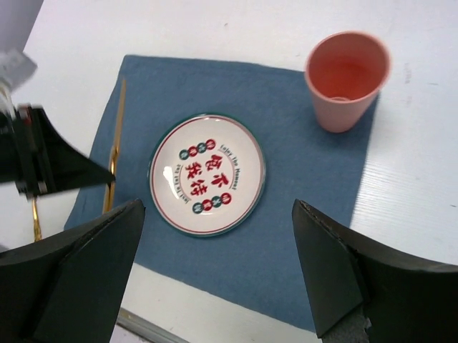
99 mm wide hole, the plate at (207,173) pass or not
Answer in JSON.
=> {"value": false}
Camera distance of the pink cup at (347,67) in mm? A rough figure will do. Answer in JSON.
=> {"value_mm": 353}
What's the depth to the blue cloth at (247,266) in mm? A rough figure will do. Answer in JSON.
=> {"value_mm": 414}
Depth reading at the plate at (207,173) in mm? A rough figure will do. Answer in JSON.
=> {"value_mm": 459}
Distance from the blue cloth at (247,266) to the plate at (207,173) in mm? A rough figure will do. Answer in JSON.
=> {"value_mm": 157}
